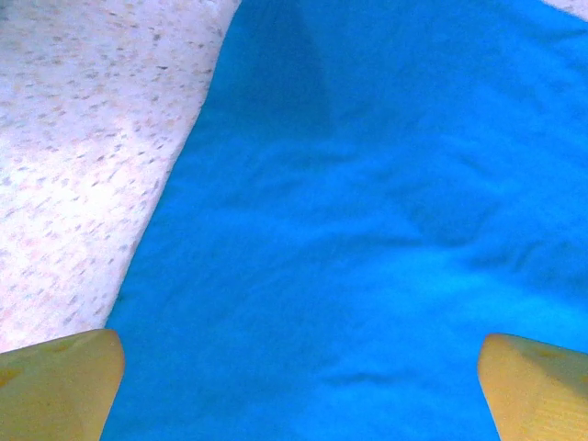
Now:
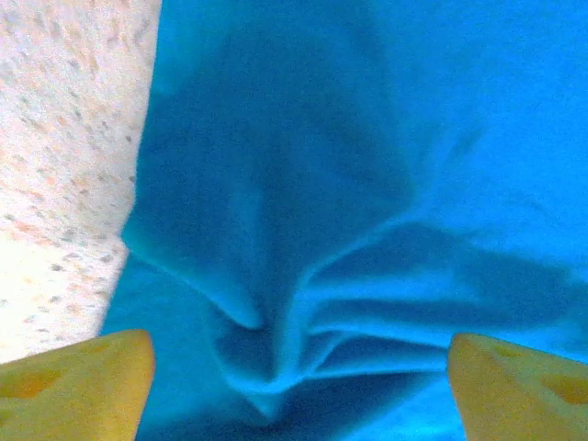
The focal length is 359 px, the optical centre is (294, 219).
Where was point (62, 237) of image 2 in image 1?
[71, 301]
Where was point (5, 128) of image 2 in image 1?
[39, 239]
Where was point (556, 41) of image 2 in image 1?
[368, 145]
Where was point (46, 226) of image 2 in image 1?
[61, 295]
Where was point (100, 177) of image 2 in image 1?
[92, 262]
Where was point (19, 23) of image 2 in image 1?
[47, 182]
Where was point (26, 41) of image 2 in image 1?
[50, 191]
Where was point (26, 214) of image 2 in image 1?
[49, 288]
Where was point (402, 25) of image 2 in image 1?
[265, 150]
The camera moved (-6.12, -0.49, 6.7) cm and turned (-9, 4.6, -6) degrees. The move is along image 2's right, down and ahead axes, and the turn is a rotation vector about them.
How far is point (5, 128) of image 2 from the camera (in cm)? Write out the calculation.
Match in image 1: (39, 239)
Lens distortion: small
Without the rotation = (39, 239) rotated by (9, -4.6, 6) degrees = (-8, 152)
Parallax in y = 152 − 128 = 24 px
Pixels from centre = 152 − 219 = -67 px
Depth = (focal length × move down − pixels from centre × move ahead) / parallax = (359 × (-0.49) − (-67) × 6.7) / 24 = (-175.91 − (-448.9)) / 24 = 272.99 / 24 = 11.4 cm
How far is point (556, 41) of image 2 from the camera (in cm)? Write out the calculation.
Match in image 1: (368, 145)
Lens distortion: small
Without the rotation = (368, 145) rotated by (9, -4.6, 6) degrees = (351, 92)
Parallax in x = 351 − 556 = -205 px
Pixels from centre = 351 − 294 = 57 px
Depth = (focal length × move right − pixels from centre × move ahead) / parallax = (359 × (-6.12) − 57 × 6.7) / (-205) = (-2197.08 − 381.9) / (-205) = -2578.98 / (-205) = 12.6 cm
